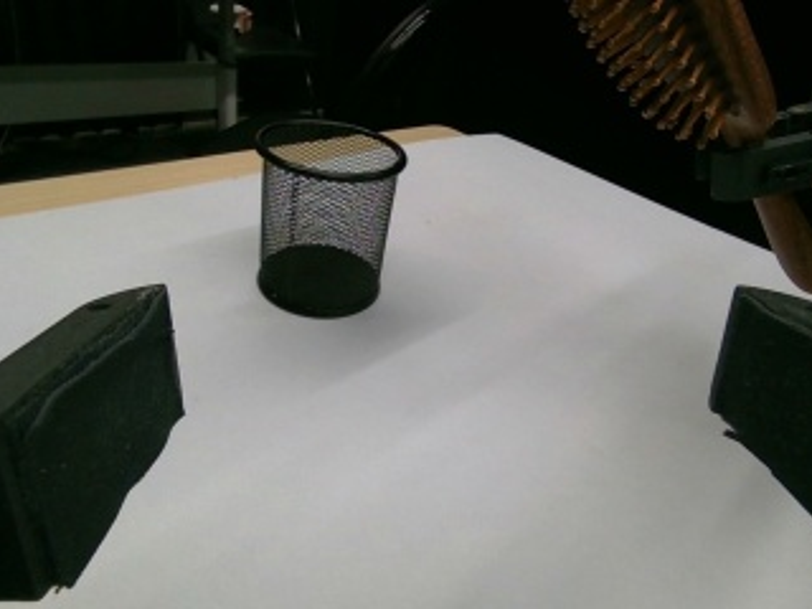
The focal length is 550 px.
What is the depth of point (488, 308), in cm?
39.5
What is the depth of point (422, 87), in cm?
122.8
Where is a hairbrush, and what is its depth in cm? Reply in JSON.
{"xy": [678, 49], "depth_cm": 19.5}
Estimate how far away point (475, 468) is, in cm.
27.5
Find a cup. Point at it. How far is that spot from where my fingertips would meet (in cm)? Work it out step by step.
Where the fingertips would meet: at (460, 314), depth: about 11.2 cm
Cup: at (341, 232), depth: about 32.0 cm
Forward = object depth - fingertip depth = 32.0 - 11.2 = 20.8 cm
Right of the fingertips: about -5.0 cm
Down from the fingertips: about -4.4 cm
Total distance = sqrt(forward^2 + right^2 + down^2) = sqrt(20.8^2 + (-5.0)^2 + (-4.4)^2) = 21.8 cm
